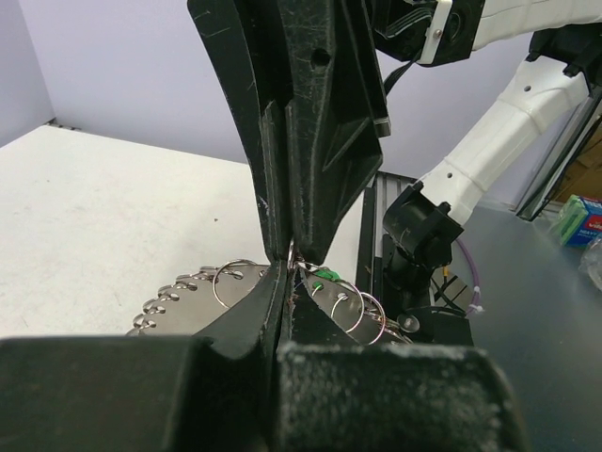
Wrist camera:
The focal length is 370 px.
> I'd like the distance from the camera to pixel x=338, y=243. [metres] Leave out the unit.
0.604
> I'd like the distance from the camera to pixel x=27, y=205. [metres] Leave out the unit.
0.579
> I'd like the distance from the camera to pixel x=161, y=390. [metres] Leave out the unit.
0.031
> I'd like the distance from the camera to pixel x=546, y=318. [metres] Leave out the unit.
0.527
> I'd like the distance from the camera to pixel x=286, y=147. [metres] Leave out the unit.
0.154
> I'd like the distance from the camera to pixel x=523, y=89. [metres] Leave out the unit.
0.396
